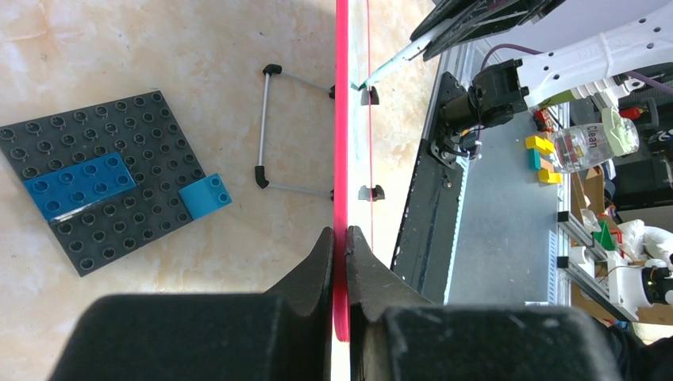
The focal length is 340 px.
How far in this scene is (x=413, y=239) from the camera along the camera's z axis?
52.5 cm

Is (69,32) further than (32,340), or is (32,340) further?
(69,32)

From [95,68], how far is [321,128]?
0.818ft

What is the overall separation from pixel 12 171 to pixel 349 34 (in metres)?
0.28

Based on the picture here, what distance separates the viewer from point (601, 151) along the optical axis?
0.84m

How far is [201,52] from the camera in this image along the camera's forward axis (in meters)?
0.37

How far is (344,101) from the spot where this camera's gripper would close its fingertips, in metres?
0.06

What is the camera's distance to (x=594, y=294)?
870 mm

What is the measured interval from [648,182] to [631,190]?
0.546 ft

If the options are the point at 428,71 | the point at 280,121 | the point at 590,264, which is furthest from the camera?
the point at 590,264

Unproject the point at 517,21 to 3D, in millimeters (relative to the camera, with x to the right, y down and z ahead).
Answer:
(132, -127, 256)

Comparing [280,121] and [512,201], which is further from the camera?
[512,201]

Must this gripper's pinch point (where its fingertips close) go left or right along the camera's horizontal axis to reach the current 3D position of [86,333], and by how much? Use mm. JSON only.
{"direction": "left", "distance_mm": 24}

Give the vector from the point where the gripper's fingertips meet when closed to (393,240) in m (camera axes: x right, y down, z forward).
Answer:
(0.075, 0.054, 0.353)

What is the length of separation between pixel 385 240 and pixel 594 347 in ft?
1.53

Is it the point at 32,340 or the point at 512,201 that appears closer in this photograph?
the point at 32,340

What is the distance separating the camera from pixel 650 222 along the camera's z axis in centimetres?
350.2

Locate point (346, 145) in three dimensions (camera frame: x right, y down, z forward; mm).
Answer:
(2, -20, 153)

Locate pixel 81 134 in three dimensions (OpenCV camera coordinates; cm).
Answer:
(-21.9, -4.7, 28.4)

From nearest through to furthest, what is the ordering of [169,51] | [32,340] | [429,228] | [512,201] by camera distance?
[32,340] → [169,51] → [429,228] → [512,201]

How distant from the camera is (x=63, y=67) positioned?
29.4 centimetres

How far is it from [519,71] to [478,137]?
19.3 centimetres

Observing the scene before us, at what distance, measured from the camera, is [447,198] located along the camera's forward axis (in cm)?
59.6

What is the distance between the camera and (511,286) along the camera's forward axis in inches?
26.34

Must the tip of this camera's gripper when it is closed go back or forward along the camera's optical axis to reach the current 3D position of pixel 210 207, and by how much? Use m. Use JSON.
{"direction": "forward", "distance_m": 0.163}

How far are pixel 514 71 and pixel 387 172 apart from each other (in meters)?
0.24

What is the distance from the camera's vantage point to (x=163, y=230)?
30.7 centimetres
